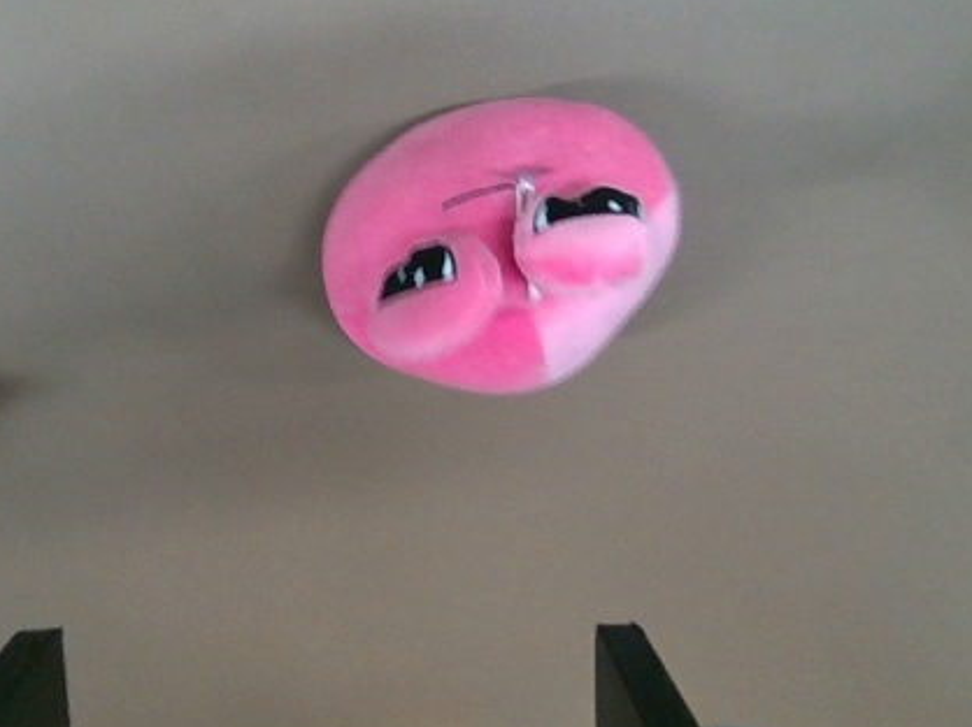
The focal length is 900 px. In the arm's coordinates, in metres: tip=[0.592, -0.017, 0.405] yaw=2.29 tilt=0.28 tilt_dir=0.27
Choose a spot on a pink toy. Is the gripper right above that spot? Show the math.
Pink toy: pixel (496, 245)
Spot straight below the gripper: (428, 249)
Gap right in the image ≈ 0.028 m
Gap up in the image ≈ 0.000 m
Image right, in the arm's axes = (cos(yaw), sin(yaw)) = (cos(2.29), sin(2.29)) = (-0.659, 0.752)
Image up, in the arm's axes = (-sin(yaw), cos(yaw)) = (-0.752, -0.659)
Move = gap right × image right + gap up × image up = 0.028 × (-0.659, 0.752) + 0.000 × (-0.752, -0.659) = (-0.018, 0.021) m
Goal = tip + move = (0.592, -0.017) + (-0.018, 0.021) = (0.574, 0.004) m
Distance to move = √((-0.018)² + 0.021²) = 0.028 m
Lined up (within 0.02 m)? 0.028 ≥ 0.02, so no
